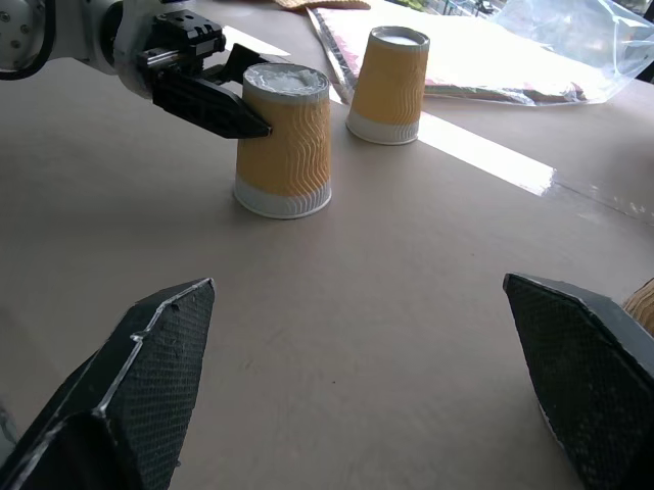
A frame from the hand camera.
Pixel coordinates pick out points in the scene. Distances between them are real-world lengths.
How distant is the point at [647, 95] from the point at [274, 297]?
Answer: Approximately 24.1 in.
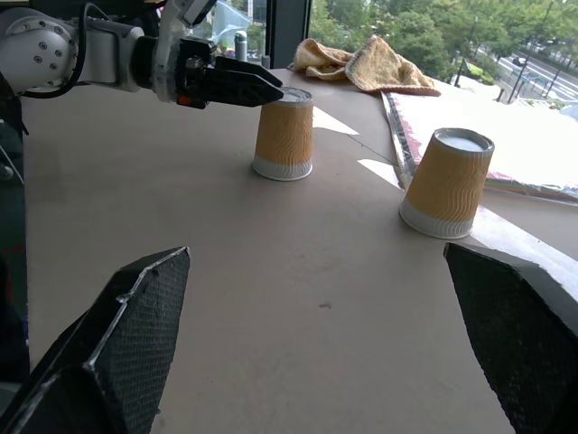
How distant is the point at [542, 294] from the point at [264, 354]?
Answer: Approximately 7.3 in.
